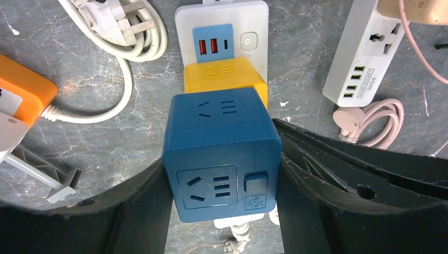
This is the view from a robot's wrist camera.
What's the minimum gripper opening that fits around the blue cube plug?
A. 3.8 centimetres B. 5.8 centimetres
B. 5.8 centimetres
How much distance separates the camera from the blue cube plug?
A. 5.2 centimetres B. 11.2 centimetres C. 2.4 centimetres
B. 11.2 centimetres
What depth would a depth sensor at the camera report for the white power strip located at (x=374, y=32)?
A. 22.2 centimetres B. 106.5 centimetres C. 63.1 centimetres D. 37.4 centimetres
A. 22.2 centimetres
